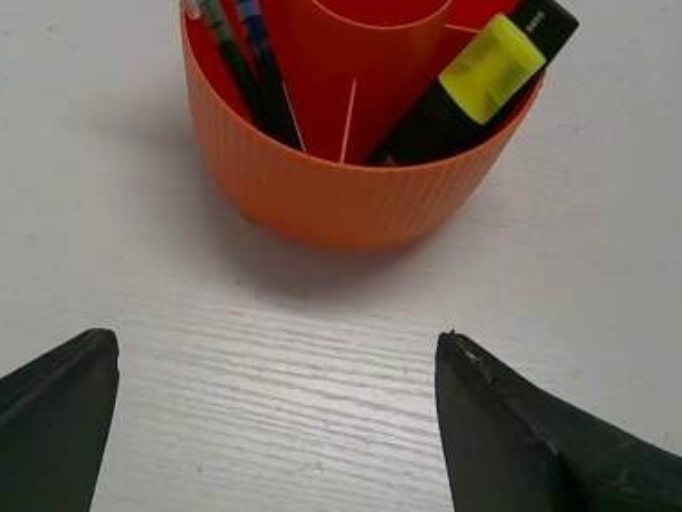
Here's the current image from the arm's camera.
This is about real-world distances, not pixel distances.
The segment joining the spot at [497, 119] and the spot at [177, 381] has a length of 6.8 in.
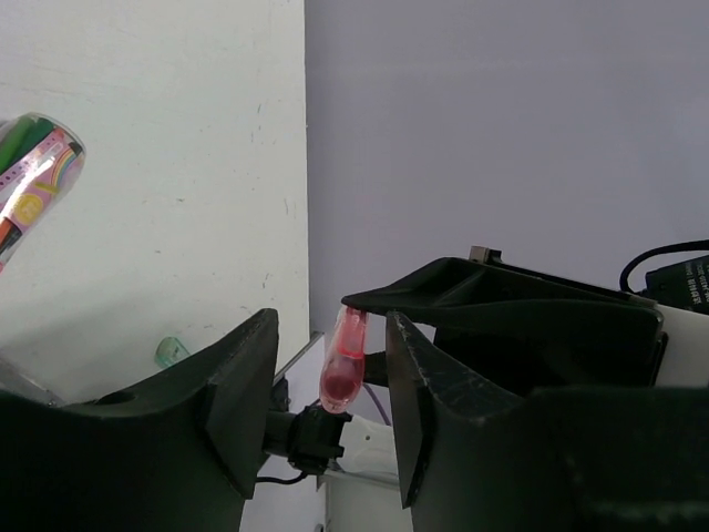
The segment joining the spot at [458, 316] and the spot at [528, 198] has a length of 24.2 in.
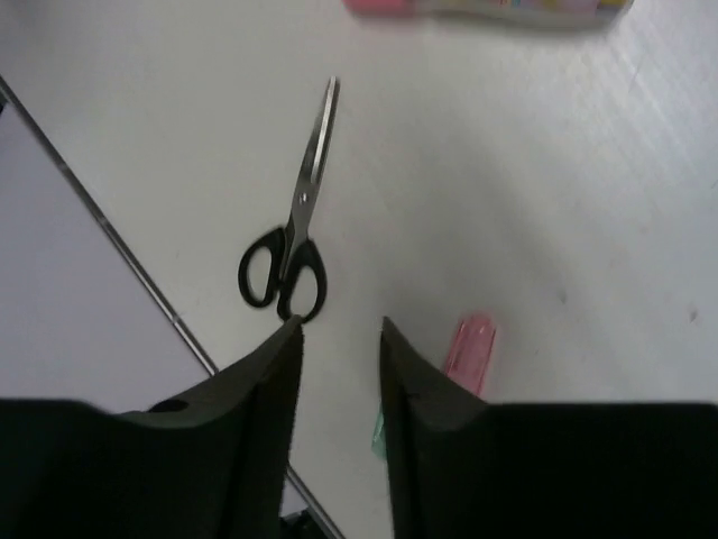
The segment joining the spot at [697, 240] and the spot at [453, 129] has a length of 5.2 in.
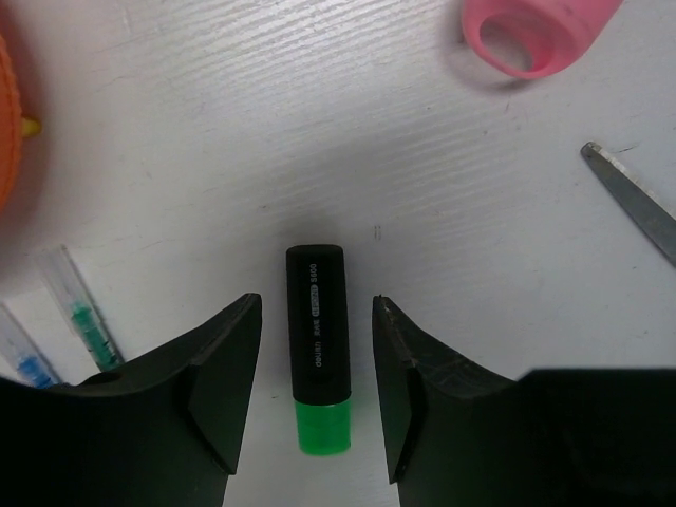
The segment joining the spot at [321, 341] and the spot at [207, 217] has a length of 2.8 in.
